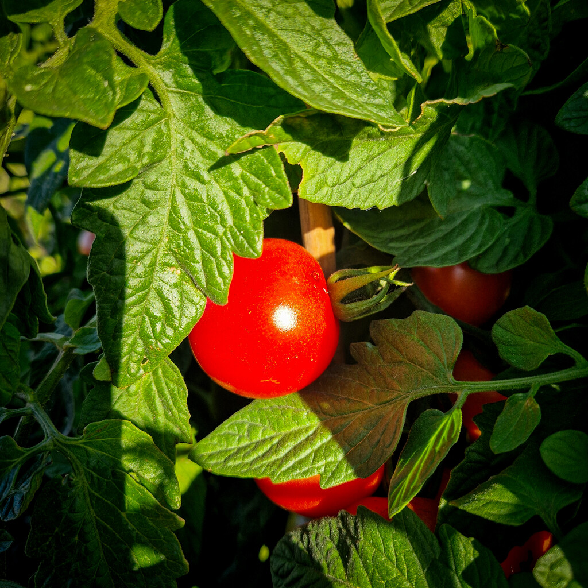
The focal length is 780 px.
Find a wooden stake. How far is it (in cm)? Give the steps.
Location: (318, 233)
Edge pixels: (307, 200), (329, 274)
Size in the image = sqrt((329 - 307)**2 + (274 - 200)**2) = 77 px
Real size ~ 3.1 cm
Depth = focal length * real size / size in the image = 780 * 3.1 / 77 = 31.4 cm
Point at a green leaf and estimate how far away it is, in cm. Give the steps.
Location: (339, 410)
Edge pixels: (219, 473), (459, 341)
Size in the image = sqrt((459 - 219)**2 + (473 - 341)**2) = 274 px
Real size ~ 10.2 cm
Depth = focal length * real size / size in the image = 780 * 10.2 / 274 = 29.0 cm
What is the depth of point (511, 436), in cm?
26.3
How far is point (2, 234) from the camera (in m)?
0.267
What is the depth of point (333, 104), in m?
0.225
